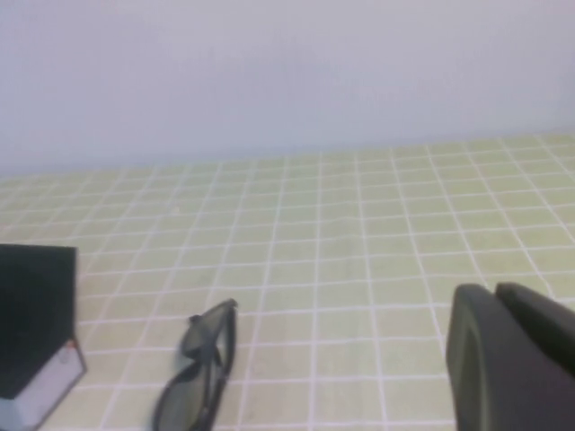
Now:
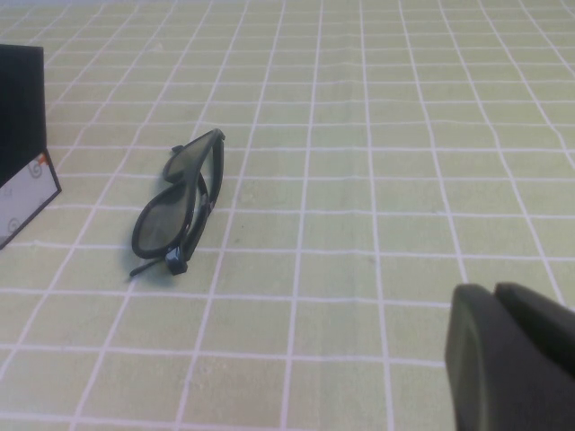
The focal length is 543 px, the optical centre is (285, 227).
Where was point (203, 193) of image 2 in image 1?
[218, 366]
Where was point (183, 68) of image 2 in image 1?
[198, 231]
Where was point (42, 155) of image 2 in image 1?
[71, 341]
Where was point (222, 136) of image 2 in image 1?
[235, 304]
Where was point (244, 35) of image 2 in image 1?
[252, 193]
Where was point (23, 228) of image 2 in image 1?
[53, 412]
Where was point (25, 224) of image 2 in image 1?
[54, 407]
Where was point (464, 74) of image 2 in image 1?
[455, 223]
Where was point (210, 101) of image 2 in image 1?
[223, 264]
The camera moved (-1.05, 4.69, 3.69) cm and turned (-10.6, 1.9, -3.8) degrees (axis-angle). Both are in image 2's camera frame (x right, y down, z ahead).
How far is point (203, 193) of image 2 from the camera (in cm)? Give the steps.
Match in image 1: (218, 366)
Lens distortion: small
With the camera's turn undone = (218, 366) rotated by (10.6, -1.9, 3.8) degrees = (196, 258)
Parallax in y = 258 - 193 = 65 px
Pixels from centre = 258 - 227 = 31 px
Depth = (focal length · move down - pixels from centre · move ahead) / parallax = (543 · 4.69 - 31 · 3.69) / 65 = (2546.67 - 114.39) / 65 = 2432.28 / 65 = 37.4 cm
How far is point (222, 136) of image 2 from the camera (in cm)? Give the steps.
Match in image 1: (235, 304)
Lens distortion: small
With the camera's turn undone = (235, 304) rotated by (10.6, -1.9, 3.8) degrees = (216, 199)
Parallax in y = 199 - 136 = 63 px
Pixels from centre = 199 - 227 = -28 px
Depth = (focal length · move down - pixels from centre · move ahead) / parallax = (543 · 4.69 - (-28) · 3.69) / 63 = (2546.67 - (-103.32)) / 63 = 2649.99 / 63 = 42.1 cm
